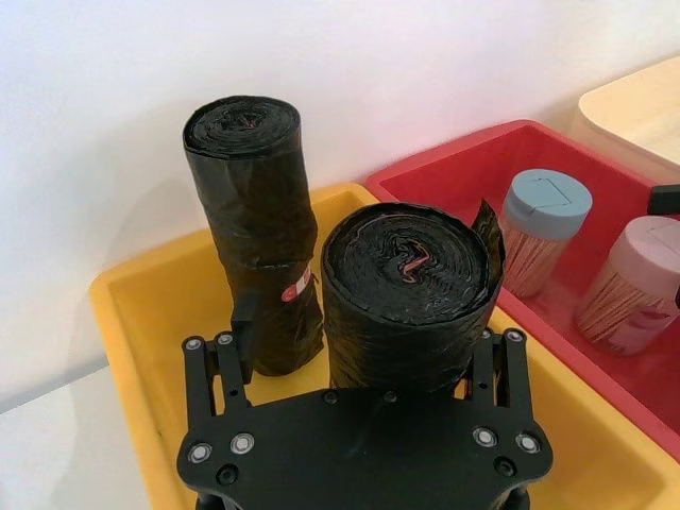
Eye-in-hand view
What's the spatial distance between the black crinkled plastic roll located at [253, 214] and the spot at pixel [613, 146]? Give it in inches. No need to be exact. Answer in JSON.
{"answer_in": 12}
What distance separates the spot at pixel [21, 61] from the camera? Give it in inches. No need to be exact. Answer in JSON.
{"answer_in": 6}
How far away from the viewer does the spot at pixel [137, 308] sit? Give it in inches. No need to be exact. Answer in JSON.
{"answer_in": 9}
